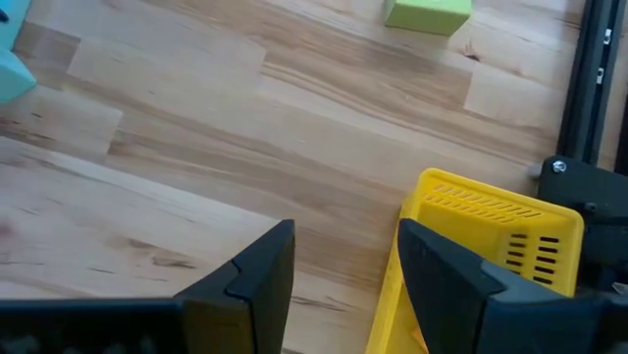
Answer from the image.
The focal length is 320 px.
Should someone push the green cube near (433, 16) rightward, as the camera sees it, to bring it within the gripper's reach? No
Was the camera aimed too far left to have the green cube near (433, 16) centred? Yes
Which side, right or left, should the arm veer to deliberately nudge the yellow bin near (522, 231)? Right
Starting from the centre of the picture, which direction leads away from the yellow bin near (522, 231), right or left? Left
